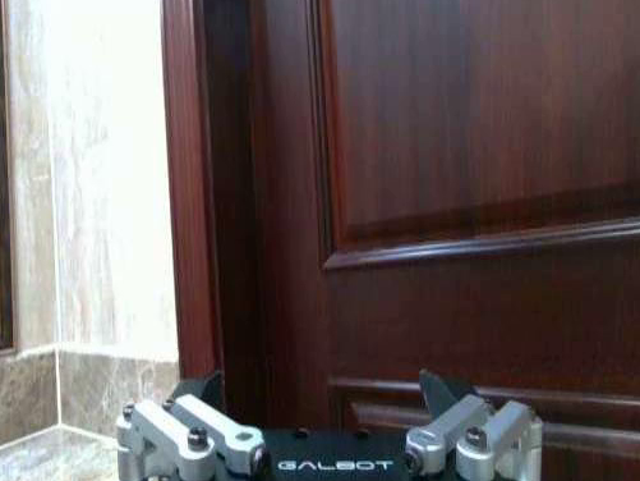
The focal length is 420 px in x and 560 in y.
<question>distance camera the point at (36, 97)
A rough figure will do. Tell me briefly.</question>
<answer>The point at (36, 97) sits about 81 cm away.</answer>
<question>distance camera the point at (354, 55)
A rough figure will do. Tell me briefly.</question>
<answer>The point at (354, 55) sits about 59 cm away.</answer>
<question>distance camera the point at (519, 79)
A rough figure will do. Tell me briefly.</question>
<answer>The point at (519, 79) sits about 48 cm away.</answer>
